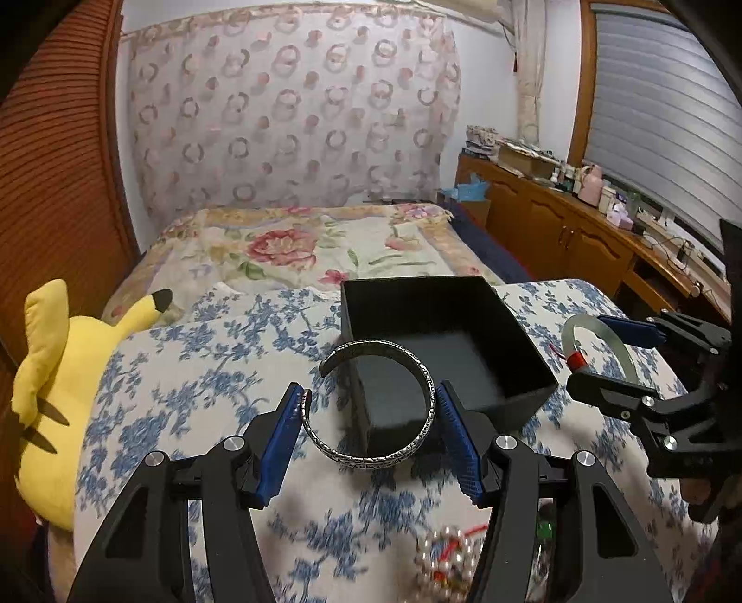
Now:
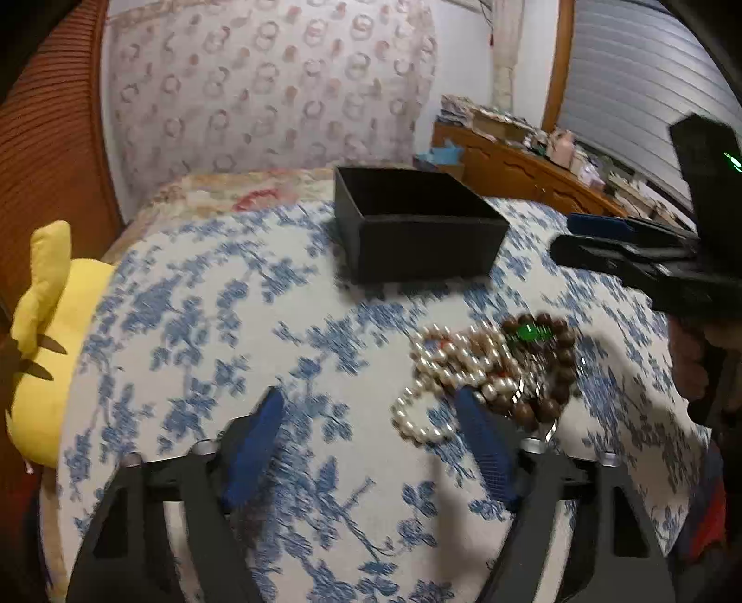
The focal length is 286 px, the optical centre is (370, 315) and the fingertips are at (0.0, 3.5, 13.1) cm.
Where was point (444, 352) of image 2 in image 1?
[449, 563]
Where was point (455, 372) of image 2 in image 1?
[456, 591]
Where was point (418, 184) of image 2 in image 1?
[441, 293]
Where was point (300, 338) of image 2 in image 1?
[297, 536]
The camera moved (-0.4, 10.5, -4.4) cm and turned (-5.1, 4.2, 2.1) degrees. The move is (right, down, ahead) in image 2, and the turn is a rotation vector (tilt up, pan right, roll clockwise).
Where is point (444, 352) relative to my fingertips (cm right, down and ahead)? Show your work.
Same point in image 1: (449, 563)
Lens distortion: too large to triangulate
Depth ≈ 16.1 cm
Right of the camera = (x − centre x) × depth ÷ focal length = (444 − 370) × 16.1 ÷ 286 = 4.2 cm
Down from the camera = (y − centre y) × depth ÷ focal length = (352 − 315) × 16.1 ÷ 286 = 2.1 cm
From the fingertips = (right, down, depth) − fingertips = (4.2, 2.1, 16.1) − (0.0, 3.5, 13.1) = (4.2, -1.4, 3.0) cm
Between the fingers? no
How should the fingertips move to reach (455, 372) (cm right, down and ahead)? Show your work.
Same point in image 1: (456, 591)
Lens distortion: too large to triangulate
Depth ≈ 15.1 cm
Right of the camera ≈ 4.7 cm
Down from the camera ≈ 3.1 cm
From the fingertips = (right, down, depth) − fingertips = (4.7, 3.1, 15.1) − (0.0, 3.5, 13.1) = (4.7, -0.4, 2.0) cm
Between the fingers? no
